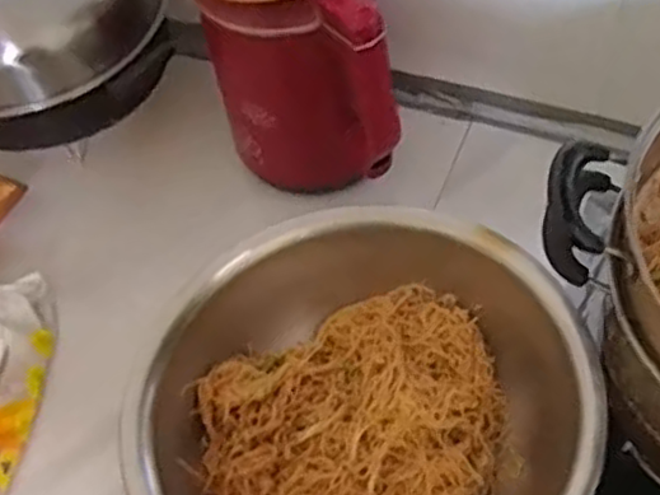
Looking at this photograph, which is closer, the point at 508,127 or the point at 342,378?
the point at 342,378

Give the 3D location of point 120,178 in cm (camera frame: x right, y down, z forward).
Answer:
(-23.8, -7.8, 97.7)

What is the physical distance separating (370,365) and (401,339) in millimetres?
38

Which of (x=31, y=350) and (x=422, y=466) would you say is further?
(x=31, y=350)

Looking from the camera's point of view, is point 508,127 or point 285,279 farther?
point 508,127

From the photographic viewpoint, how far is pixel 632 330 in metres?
0.533

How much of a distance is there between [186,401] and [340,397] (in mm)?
134

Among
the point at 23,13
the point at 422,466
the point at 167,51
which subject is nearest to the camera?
the point at 422,466

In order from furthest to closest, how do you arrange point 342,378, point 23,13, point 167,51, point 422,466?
point 167,51 > point 23,13 > point 342,378 > point 422,466

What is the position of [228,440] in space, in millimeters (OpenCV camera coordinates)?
(-86, 167, 709)

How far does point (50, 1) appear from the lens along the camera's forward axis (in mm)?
821

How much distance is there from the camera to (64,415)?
0.811 meters

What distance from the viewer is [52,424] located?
807 millimetres

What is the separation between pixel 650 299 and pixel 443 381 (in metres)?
0.236

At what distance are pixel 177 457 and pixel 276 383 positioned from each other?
10.3 centimetres

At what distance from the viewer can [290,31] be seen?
74.9cm

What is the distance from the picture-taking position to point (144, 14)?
85.9cm

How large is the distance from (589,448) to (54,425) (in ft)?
1.660

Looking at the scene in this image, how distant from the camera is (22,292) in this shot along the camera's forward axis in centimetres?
86.2

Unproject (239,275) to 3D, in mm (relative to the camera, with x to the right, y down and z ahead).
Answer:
(-81, 26, 757)

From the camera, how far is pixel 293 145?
0.876 meters

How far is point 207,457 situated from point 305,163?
13.18 inches

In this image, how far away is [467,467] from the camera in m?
0.673
